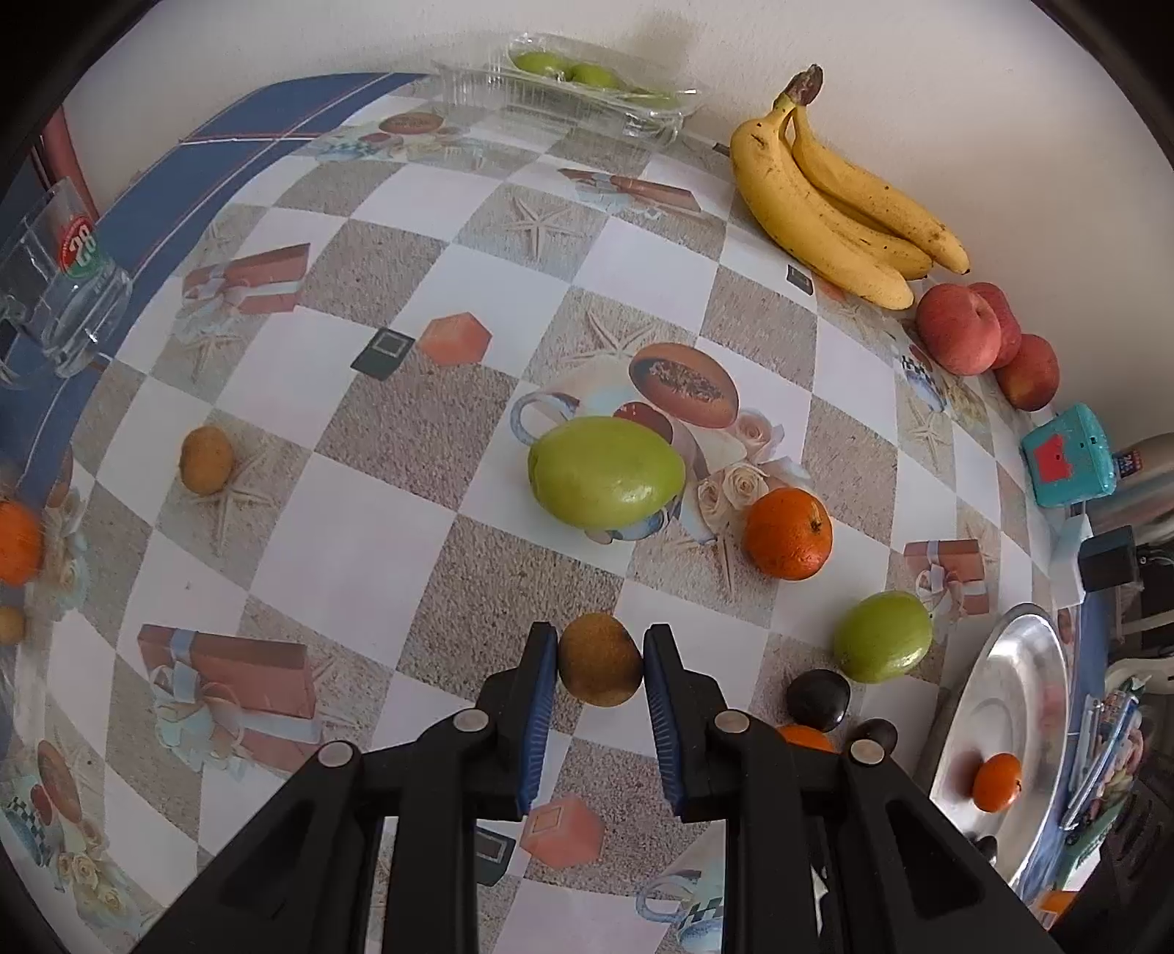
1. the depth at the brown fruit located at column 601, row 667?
It's about 11.2 cm away.
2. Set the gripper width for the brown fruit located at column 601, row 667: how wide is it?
About 2.2 cm.
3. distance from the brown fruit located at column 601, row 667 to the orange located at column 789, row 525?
roughly 9.1 cm
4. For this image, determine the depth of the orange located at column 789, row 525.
About 15.7 cm from the camera.
